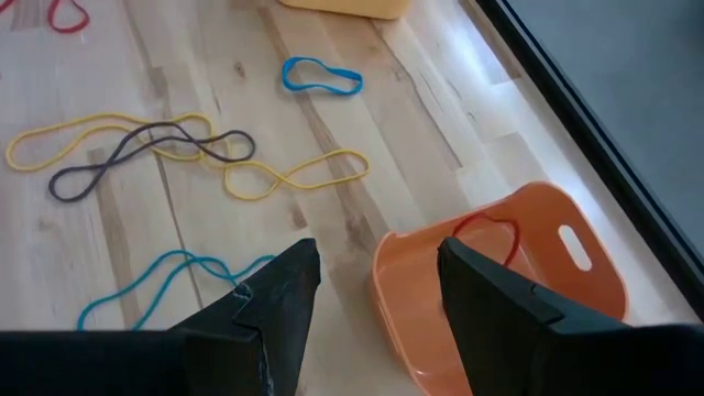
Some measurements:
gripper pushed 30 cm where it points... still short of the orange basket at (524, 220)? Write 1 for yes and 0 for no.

0

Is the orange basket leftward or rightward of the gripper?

right

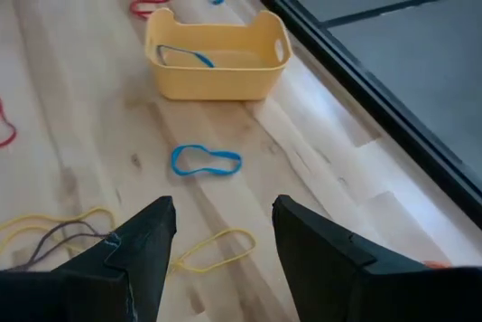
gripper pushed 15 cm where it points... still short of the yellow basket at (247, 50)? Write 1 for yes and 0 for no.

1

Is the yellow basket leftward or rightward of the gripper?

right

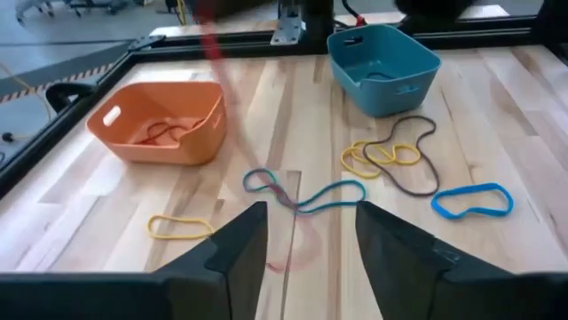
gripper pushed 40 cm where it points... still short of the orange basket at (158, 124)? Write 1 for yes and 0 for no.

0

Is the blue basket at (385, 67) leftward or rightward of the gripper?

right

